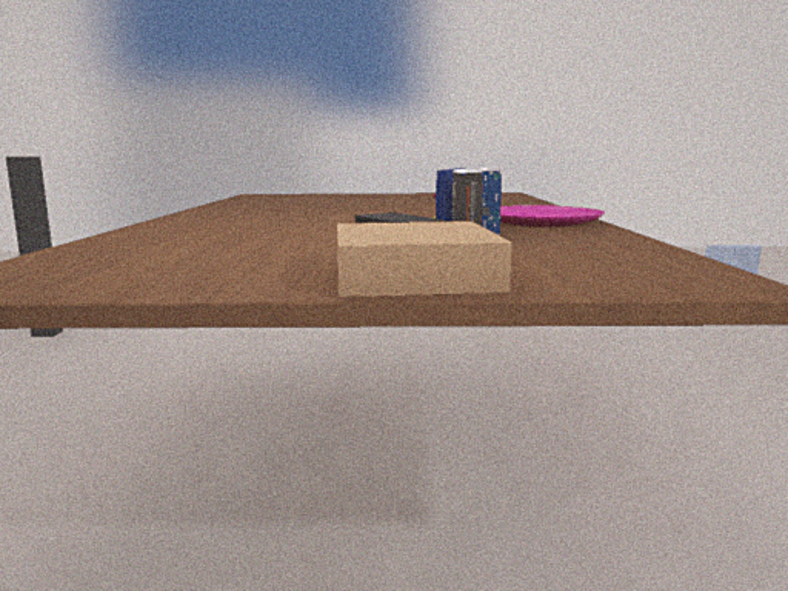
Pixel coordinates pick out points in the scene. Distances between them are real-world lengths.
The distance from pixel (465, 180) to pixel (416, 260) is 0.428 m.
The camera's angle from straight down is 77°.
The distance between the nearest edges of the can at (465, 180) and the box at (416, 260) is 0.177 m.
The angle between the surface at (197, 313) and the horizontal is 89°.
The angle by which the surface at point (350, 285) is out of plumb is 0°.
